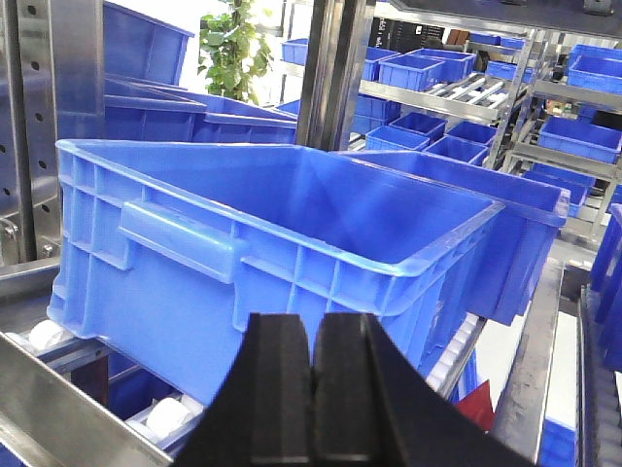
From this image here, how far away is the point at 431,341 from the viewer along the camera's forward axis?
0.522 metres

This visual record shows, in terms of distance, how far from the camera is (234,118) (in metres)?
0.932

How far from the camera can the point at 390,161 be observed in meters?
0.996

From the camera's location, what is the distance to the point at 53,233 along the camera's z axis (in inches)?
21.63

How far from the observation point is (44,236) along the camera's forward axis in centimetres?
55.9

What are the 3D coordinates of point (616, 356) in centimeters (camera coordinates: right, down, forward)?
(40.1, 18.2, 63.4)

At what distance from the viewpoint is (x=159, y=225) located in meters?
0.341

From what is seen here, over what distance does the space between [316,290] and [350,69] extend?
78.9cm

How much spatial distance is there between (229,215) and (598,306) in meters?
0.768

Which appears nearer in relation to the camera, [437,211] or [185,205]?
[185,205]

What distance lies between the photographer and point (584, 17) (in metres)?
0.884

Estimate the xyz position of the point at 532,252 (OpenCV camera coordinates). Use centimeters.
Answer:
(29.5, 4.6, 64.4)

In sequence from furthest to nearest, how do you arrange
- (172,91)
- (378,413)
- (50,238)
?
(172,91) → (50,238) → (378,413)

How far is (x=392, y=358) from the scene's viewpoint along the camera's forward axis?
0.309 ft

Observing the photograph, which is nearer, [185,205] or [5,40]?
[185,205]

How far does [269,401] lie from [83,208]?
37.4 cm

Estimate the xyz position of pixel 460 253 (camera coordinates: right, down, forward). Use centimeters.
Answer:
(14.0, 3.3, 45.3)

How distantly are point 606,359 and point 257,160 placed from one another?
0.541m

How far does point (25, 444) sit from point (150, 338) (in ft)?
0.453

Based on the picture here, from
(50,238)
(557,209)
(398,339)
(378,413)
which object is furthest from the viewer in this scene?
(557,209)

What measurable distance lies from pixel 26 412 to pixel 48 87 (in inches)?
12.04

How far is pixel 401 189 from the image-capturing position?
27.26 inches

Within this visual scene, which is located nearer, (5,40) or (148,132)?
(5,40)
